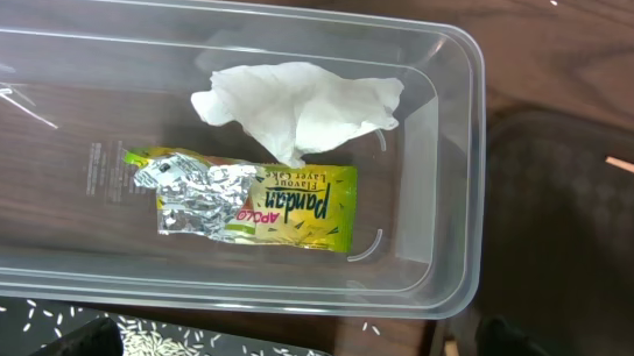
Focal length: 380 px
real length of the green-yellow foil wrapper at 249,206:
12 cm
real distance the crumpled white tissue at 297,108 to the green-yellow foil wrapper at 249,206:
7 cm
